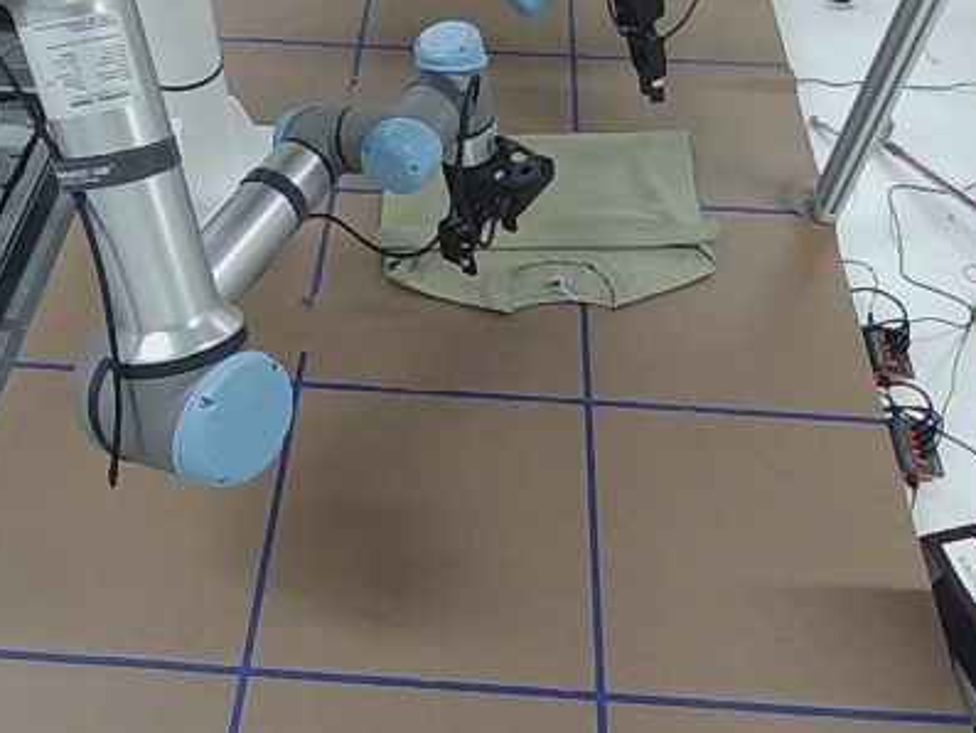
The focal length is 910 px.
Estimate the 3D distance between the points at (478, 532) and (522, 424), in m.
0.175
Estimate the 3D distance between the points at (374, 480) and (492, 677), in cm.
29.1
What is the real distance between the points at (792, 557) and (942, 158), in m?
1.016
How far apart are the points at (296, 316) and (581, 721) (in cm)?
68.2
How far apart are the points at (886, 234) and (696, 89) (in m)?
0.416
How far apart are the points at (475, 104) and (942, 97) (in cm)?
129.9
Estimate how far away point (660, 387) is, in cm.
125.2
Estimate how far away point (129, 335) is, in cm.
72.0
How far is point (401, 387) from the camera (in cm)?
124.7
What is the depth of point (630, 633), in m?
1.047
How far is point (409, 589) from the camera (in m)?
1.074
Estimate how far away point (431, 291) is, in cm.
134.9
